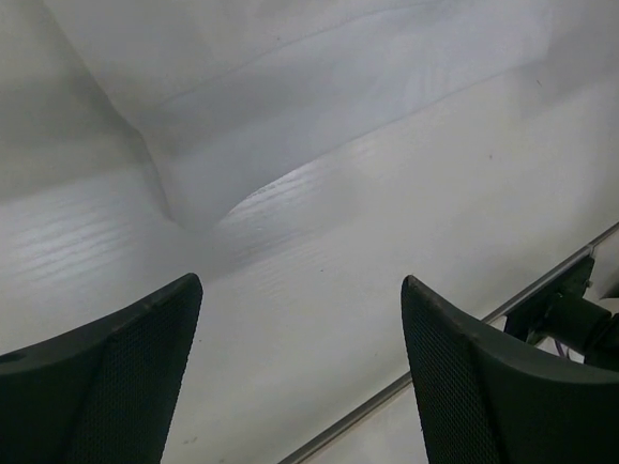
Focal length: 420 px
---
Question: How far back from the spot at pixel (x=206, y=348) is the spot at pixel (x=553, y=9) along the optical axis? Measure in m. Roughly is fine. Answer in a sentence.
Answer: The depth gap between the spot at pixel (x=206, y=348) and the farther spot at pixel (x=553, y=9) is 0.06 m.

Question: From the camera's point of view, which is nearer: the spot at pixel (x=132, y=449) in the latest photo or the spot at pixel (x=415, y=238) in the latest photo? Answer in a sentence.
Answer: Measured from the camera, the closer of the spot at pixel (x=132, y=449) in the latest photo and the spot at pixel (x=415, y=238) in the latest photo is the spot at pixel (x=132, y=449) in the latest photo.

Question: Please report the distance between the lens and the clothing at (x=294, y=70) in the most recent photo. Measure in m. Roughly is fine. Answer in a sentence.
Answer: The clothing at (x=294, y=70) in the most recent photo appears at a camera distance of 0.21 m.

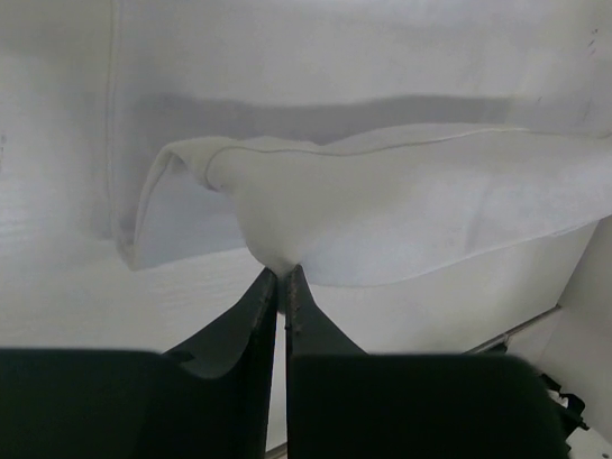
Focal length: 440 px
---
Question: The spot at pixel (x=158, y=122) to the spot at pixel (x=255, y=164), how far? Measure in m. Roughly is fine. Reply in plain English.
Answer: Straight-line distance, the spot at pixel (x=158, y=122) to the spot at pixel (x=255, y=164): 0.08 m.

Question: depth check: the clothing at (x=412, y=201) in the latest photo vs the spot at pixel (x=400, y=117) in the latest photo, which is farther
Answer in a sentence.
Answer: As for the clothing at (x=412, y=201) in the latest photo and the spot at pixel (x=400, y=117) in the latest photo, the farther away is the spot at pixel (x=400, y=117) in the latest photo.

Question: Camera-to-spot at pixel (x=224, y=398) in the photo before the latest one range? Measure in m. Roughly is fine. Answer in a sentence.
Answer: The spot at pixel (x=224, y=398) in the photo before the latest one appears at a camera distance of 0.27 m.

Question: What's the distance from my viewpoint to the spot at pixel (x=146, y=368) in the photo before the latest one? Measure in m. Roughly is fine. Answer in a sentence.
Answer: The z-distance from the camera to the spot at pixel (x=146, y=368) in the photo before the latest one is 0.10 m.

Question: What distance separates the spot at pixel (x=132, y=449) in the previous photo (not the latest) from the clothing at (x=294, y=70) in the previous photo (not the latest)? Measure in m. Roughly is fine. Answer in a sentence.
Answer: The estimated distance from the clothing at (x=294, y=70) in the previous photo (not the latest) to the spot at pixel (x=132, y=449) in the previous photo (not the latest) is 0.17 m.

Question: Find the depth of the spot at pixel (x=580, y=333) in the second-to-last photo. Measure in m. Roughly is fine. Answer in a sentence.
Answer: The depth of the spot at pixel (x=580, y=333) in the second-to-last photo is 0.48 m.

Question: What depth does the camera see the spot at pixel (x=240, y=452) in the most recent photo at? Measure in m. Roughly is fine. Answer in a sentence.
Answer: Measured from the camera, the spot at pixel (x=240, y=452) in the most recent photo is 0.06 m away.

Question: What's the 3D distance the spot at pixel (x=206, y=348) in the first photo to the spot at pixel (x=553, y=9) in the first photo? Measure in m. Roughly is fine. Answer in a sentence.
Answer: A string stretched from the spot at pixel (x=206, y=348) in the first photo to the spot at pixel (x=553, y=9) in the first photo would measure 0.34 m.

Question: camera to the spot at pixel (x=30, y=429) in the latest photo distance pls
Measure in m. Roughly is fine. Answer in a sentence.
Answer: Seen from the camera, the spot at pixel (x=30, y=429) in the latest photo lies at a depth of 0.03 m.

